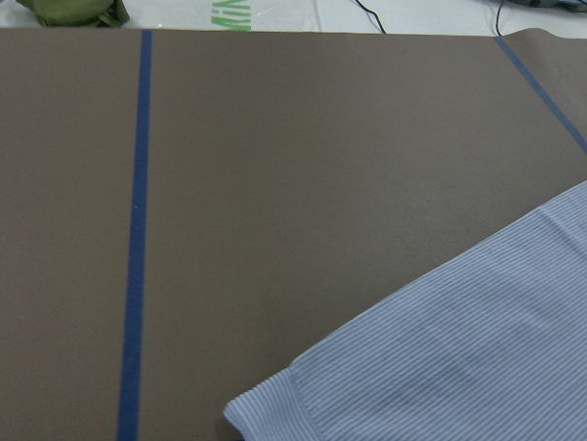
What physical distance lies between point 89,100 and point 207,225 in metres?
0.160

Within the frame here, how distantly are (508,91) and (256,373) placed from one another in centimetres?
39.1

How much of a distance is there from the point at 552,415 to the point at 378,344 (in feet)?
0.343

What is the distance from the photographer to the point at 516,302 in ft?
0.964

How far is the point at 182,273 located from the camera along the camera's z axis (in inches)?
10.87

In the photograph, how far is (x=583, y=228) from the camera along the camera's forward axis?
34.7cm

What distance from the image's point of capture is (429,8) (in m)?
0.800

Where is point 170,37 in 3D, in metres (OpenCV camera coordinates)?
(-0.120, -0.179, 0.440)

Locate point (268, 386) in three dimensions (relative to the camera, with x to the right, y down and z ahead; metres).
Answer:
(-0.013, 0.086, 0.231)

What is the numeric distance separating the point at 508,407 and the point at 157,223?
239 mm

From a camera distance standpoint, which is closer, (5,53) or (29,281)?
(29,281)

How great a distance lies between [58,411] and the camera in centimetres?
21.8

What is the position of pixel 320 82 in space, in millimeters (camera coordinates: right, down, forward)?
(26, -131, 427)

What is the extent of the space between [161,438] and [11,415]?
0.239ft

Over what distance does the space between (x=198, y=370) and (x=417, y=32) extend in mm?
683

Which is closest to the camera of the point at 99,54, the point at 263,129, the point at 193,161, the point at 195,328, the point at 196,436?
the point at 196,436

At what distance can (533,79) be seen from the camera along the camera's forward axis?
1.592ft

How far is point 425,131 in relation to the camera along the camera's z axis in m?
0.401

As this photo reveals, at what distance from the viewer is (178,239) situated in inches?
11.48

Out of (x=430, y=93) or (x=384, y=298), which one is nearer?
(x=384, y=298)

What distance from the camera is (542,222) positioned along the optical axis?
0.344m

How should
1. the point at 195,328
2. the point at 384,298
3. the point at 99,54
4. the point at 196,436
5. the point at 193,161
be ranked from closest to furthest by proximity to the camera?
the point at 196,436
the point at 195,328
the point at 384,298
the point at 193,161
the point at 99,54

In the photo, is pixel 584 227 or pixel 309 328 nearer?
pixel 309 328
